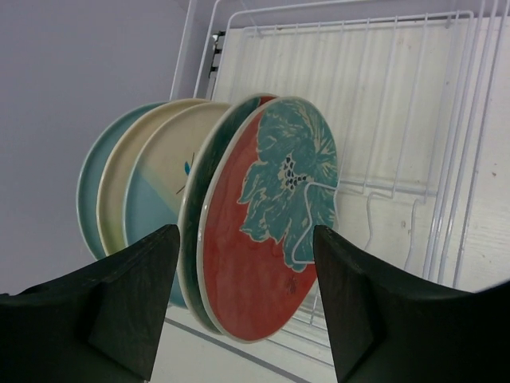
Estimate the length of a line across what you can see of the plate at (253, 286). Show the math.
Real size: about 19.3 cm
Edge pixels: (238, 340), (290, 97)
Size in pixels = sqrt((290 - 238)^2 + (340 - 97)^2) = 249 px
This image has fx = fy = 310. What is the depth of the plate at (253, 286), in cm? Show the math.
Distance from the camera = focal length * real size / size in pixels = 310 * 19.3 / 249 = 24.0 cm
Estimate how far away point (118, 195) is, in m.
0.26
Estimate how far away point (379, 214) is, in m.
0.35
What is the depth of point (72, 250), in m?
0.38
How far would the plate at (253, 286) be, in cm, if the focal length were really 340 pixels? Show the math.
Distance from the camera = focal length * real size / size in pixels = 340 * 19.3 / 249 = 26.4 cm
